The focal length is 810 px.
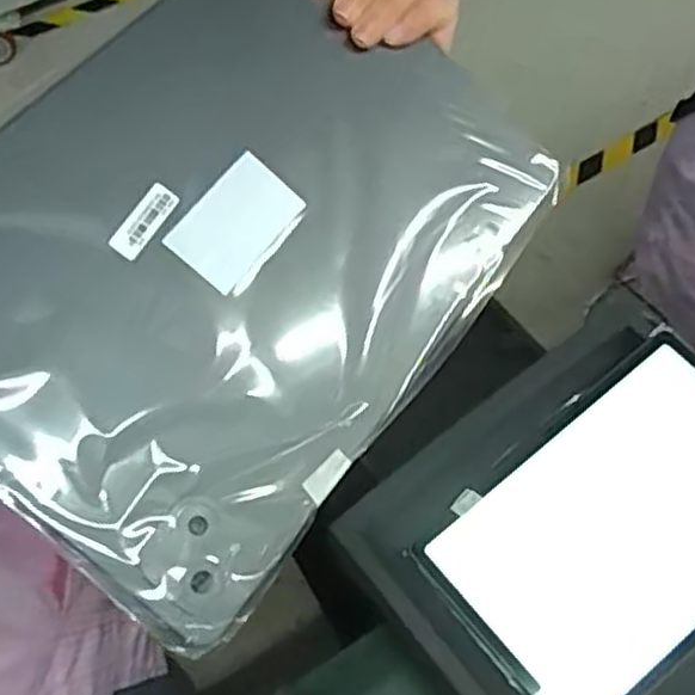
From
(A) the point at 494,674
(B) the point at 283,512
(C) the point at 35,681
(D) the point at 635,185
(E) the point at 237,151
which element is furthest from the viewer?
(D) the point at 635,185

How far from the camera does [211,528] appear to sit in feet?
0.873

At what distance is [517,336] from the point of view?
1.094 meters

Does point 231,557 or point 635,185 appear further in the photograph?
point 635,185

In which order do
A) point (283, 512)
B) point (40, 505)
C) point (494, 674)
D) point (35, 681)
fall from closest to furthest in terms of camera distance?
1. point (40, 505)
2. point (283, 512)
3. point (35, 681)
4. point (494, 674)

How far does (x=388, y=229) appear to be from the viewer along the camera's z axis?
33.0cm

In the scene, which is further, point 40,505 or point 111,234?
point 111,234

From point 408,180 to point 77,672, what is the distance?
35.7 cm

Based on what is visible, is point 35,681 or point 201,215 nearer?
point 201,215

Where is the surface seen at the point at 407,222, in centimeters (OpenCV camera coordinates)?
(2.4, -5.1, 33.4)

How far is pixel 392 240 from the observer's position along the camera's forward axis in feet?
1.080

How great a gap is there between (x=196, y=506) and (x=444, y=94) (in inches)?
8.16

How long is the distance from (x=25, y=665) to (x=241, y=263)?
0.884ft

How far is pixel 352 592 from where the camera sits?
4.243ft

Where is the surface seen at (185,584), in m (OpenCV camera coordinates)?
(-0.053, 0.077, 0.258)

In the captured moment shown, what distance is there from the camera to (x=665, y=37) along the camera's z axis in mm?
1847

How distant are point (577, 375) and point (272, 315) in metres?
0.379

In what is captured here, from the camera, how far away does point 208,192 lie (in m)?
0.296

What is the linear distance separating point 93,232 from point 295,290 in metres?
0.076

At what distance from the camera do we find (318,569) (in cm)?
132.5

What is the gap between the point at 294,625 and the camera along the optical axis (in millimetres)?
1240

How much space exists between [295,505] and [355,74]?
180 millimetres

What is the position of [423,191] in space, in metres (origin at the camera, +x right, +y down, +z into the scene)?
(0.031, -0.064, 0.340)
